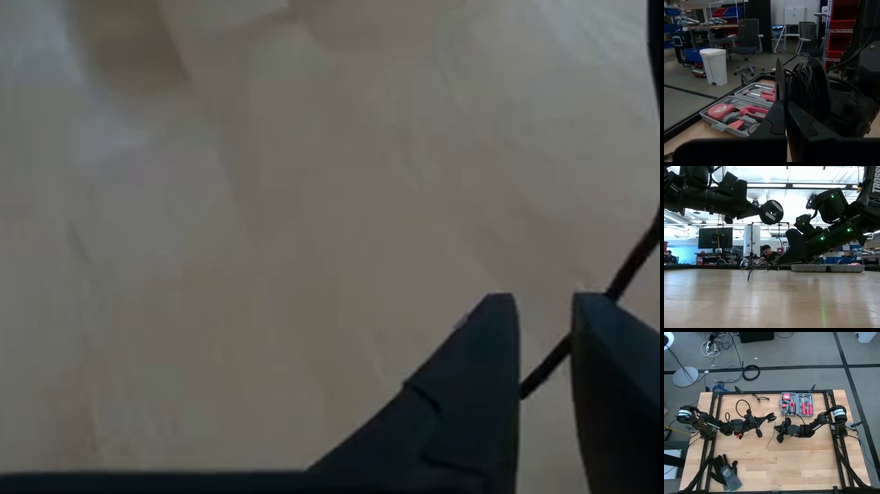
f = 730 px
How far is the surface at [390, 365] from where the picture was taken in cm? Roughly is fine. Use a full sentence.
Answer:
The camera is separated from the surface at [390, 365] by 15 cm.
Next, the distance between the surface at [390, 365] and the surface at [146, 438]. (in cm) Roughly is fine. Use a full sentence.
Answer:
The vector from the surface at [390, 365] to the surface at [146, 438] has a length of 5 cm.
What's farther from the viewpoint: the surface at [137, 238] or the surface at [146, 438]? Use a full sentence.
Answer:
Between the surface at [137, 238] and the surface at [146, 438], the more distant from the lens is the surface at [137, 238].
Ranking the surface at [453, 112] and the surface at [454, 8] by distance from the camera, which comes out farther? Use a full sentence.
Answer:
Between the surface at [453, 112] and the surface at [454, 8], the object deeper in the scene is the surface at [454, 8].
